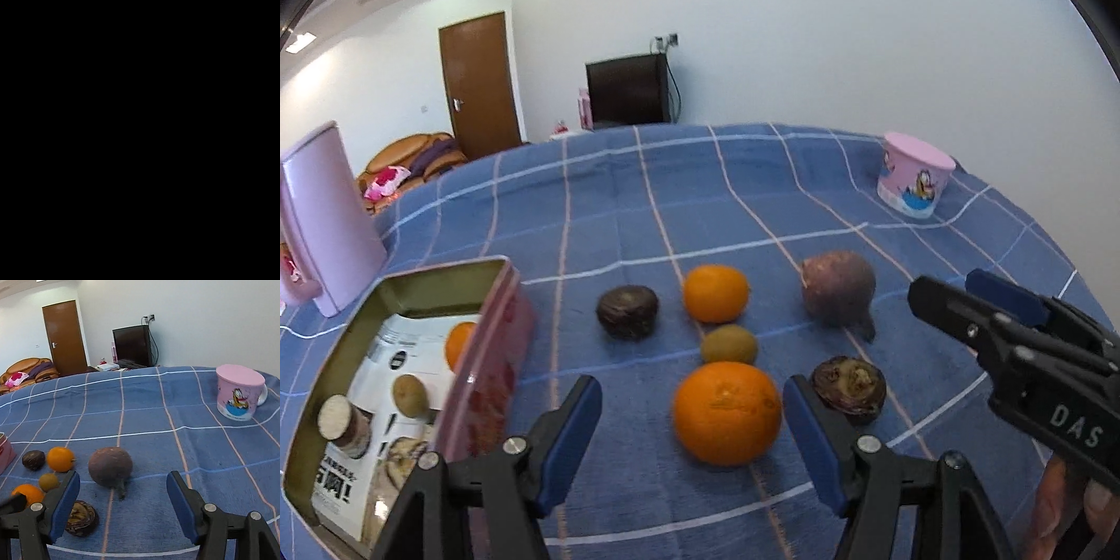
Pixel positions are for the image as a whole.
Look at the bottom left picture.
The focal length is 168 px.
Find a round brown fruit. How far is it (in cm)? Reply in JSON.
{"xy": [110, 465], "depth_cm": 16.9}
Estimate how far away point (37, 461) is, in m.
0.222
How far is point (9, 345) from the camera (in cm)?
303.6
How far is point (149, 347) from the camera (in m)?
1.436
